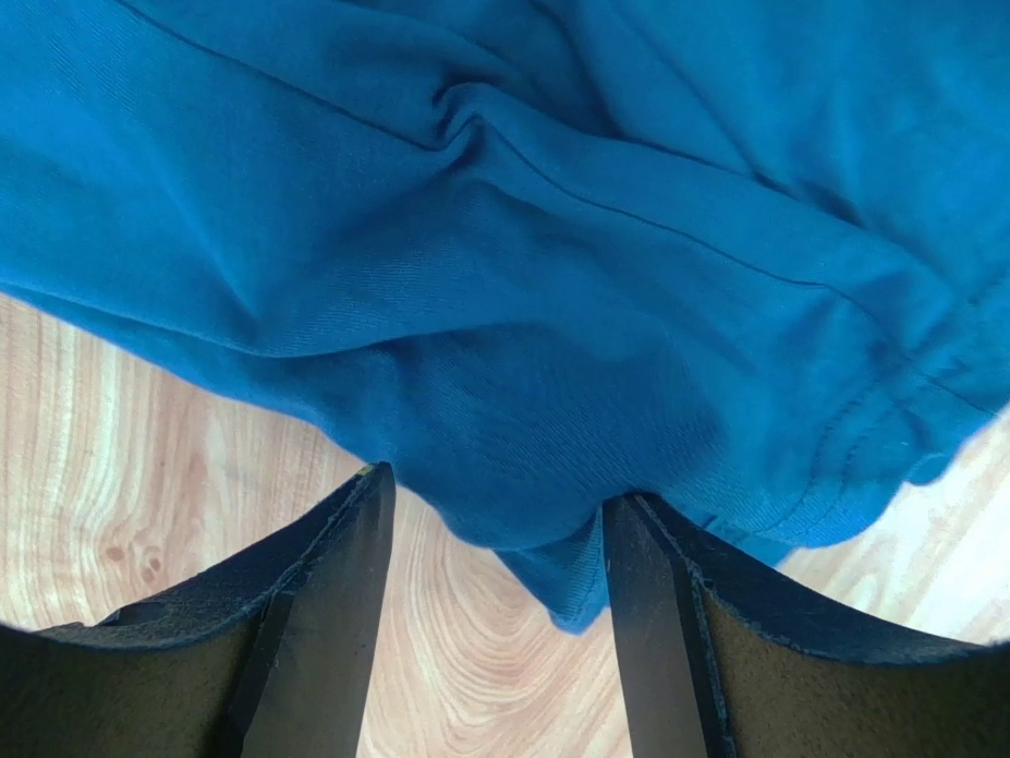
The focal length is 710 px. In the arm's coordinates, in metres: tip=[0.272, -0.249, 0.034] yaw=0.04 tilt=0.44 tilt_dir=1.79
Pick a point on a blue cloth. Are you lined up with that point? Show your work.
Blue cloth: at (609, 247)
Spot straight below the gripper: (497, 489)
Error right in the picture ~ 0.020 m
Error up in the picture ~ 0.050 m
Picture right, in the arm's axes = (cos(yaw), sin(yaw)) = (cos(0.04), sin(0.04)) = (0.999, 0.040)
Picture up, in the arm's axes = (-sin(yaw), cos(yaw)) = (-0.040, 0.999)
Move = error right * picture right + error up * picture up = 0.020 * (0.999, 0.040) + 0.050 * (-0.040, 0.999) = (0.018, 0.051) m
Goal = tip + move = (0.272, -0.249) + (0.018, 0.051) = (0.290, -0.198) m
Length of the move = sqrt(0.018**2 + 0.051**2) = 0.054 m
Lined up (within 0.02 m)? 0.054 >= 0.02, so no
